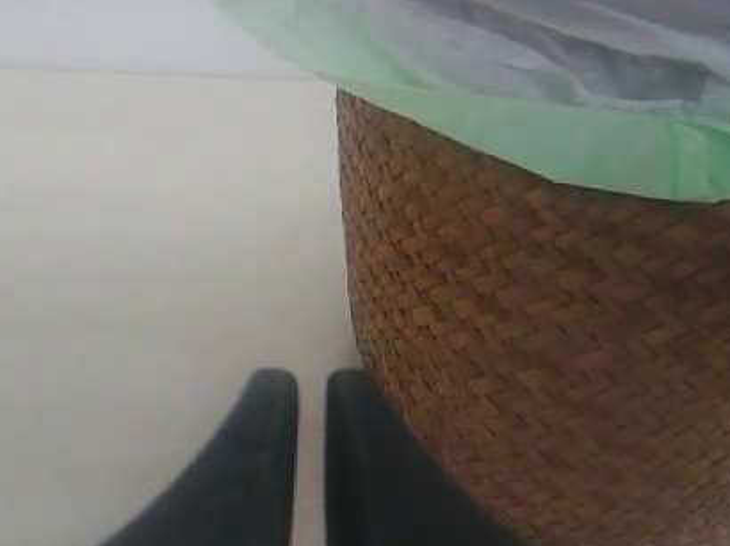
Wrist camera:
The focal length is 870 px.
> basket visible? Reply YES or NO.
YES
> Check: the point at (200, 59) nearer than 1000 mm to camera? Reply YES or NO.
YES
